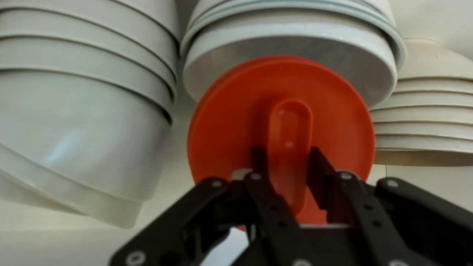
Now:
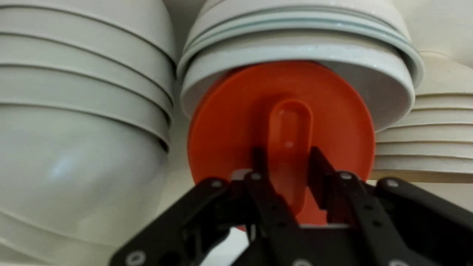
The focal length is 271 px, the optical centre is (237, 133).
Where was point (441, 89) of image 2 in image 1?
[428, 72]
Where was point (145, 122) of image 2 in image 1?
[150, 92]
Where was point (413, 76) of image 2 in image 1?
[396, 56]
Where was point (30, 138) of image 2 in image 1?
[50, 101]
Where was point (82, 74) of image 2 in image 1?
[94, 46]
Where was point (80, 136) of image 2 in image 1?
[93, 102]
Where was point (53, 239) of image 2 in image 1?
[71, 189]
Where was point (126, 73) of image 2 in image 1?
[133, 47]
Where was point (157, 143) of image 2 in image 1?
[161, 113]
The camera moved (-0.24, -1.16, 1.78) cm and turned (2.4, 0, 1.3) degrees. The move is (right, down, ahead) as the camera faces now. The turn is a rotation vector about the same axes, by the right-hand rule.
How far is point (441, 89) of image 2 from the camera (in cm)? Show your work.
In image 1: (428, 72)
Lens distortion: small
Corrected for the turn = (428, 72) rotated by (-2.4, 0, -1.3) degrees = (425, 80)
Disparity in x = 425 - 441 = -16 px
Pixels from centre = 425 - 237 = 188 px
Depth = (focal length * move right - pixels from centre * move ahead) / disparity = (271 * (-0.24) - 188 * 1.78) / (-16) = (-65.04 - 334.64) / (-16) = -399.68 / (-16) = 25.0 cm
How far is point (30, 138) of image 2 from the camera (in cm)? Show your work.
In image 1: (50, 101)
Lens distortion: small
Corrected for the turn = (50, 101) rotated by (-2.4, 0, -1.3) degrees = (50, 117)
Disparity in y = 117 - 138 = -21 px
Pixels from centre = 117 - 133 = -16 px
Depth = (focal length * move down - pixels from centre * move ahead) / disparity = (271 * (-1.16) - (-16) * 1.78) / (-21) = (-314.36 - (-28.48)) / (-21) = -285.88 / (-21) = 13.6 cm
